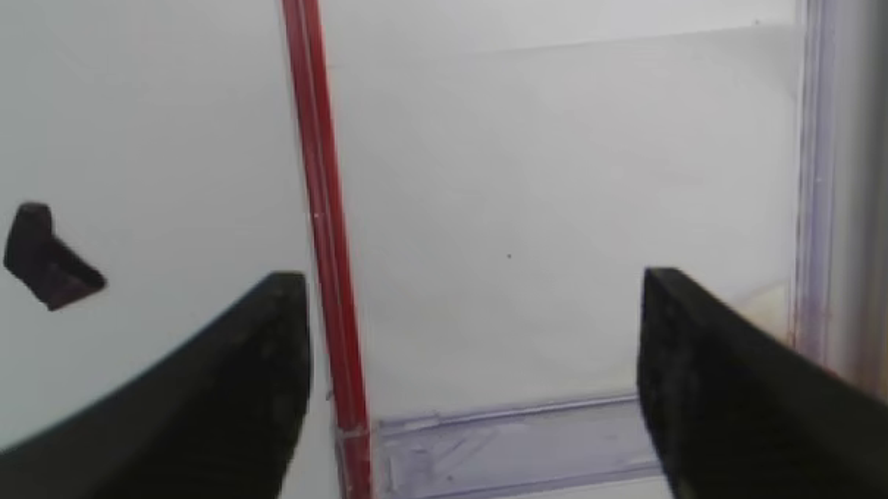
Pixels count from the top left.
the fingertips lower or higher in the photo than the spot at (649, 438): higher
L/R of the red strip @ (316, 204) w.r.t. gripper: left
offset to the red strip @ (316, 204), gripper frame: left by 0.051 m, down by 0.031 m, forward by 0.111 m
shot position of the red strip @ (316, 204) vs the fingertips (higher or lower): higher
